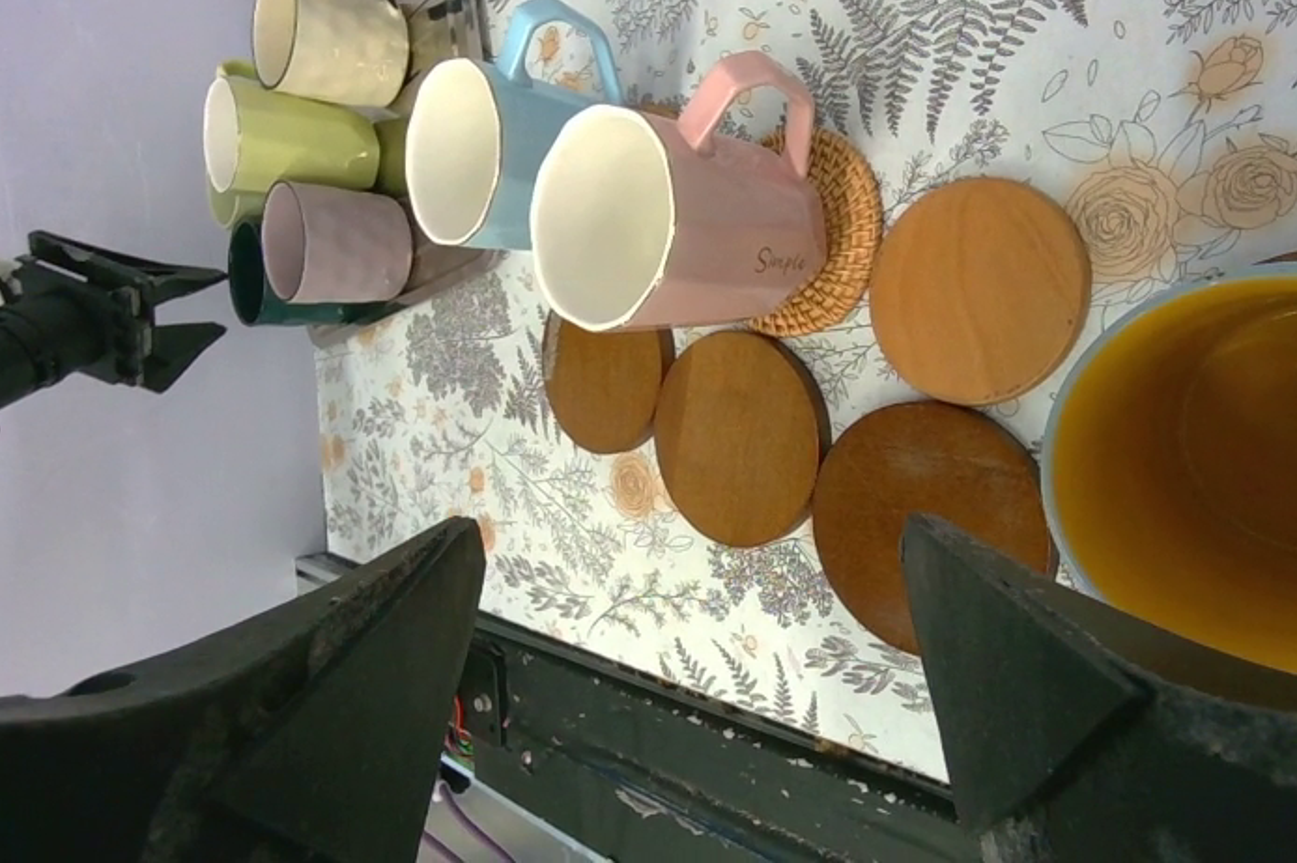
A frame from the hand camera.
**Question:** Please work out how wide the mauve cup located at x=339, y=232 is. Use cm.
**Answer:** That'd be about 8.2 cm.

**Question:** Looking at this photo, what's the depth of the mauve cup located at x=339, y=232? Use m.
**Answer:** Maybe 0.585 m.

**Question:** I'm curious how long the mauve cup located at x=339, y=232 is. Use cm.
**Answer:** My estimate is 11.9 cm.

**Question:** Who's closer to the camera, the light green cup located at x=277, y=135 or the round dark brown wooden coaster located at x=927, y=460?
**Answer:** Pretty sure it's the round dark brown wooden coaster.

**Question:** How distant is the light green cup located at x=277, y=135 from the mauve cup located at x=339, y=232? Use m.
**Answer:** Just about 0.086 m.

